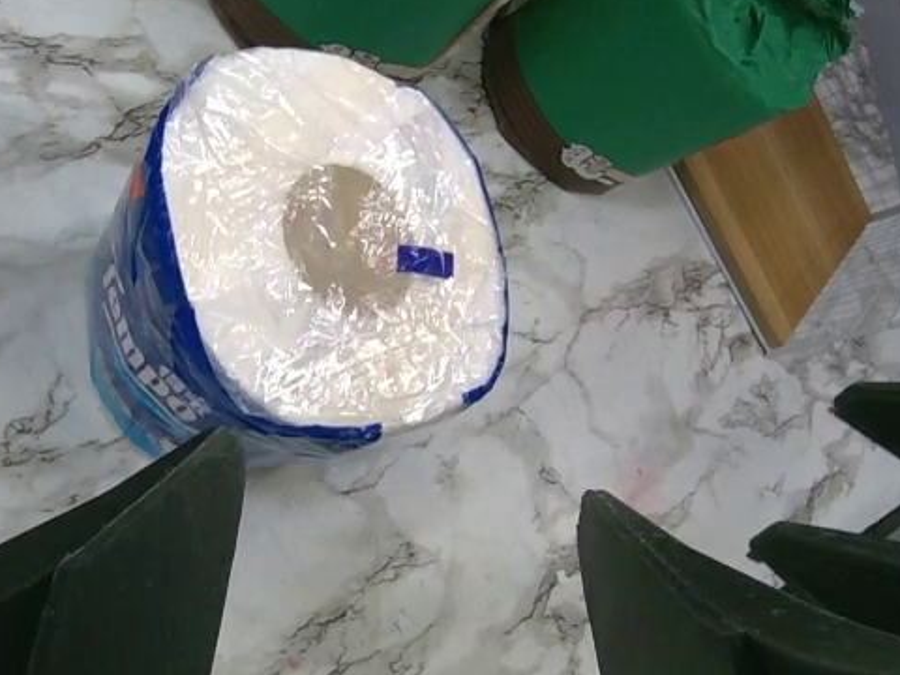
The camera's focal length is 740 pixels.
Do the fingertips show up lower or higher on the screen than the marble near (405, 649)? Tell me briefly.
The fingertips are higher in the camera image.
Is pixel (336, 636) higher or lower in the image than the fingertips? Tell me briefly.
Pixel (336, 636) is lower in the image.
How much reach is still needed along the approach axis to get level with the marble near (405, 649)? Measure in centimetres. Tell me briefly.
Roughly 4.3 centimetres.
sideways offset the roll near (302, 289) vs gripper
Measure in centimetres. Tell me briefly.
Looks like 2.6 centimetres to the left.
